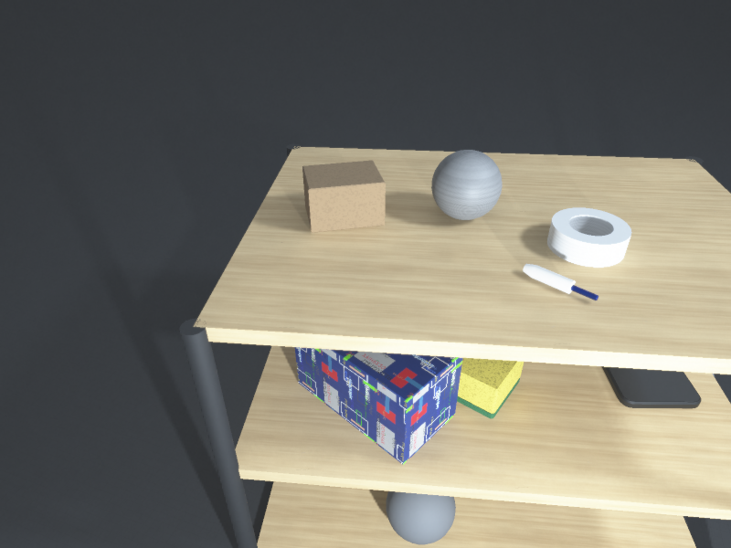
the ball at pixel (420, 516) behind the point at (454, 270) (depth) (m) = 0.095
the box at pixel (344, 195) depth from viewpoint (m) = 0.411
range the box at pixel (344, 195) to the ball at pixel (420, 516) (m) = 0.294
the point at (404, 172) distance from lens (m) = 0.522
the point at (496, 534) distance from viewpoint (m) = 0.517
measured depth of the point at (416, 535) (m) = 0.477
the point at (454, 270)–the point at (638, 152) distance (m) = 1.211
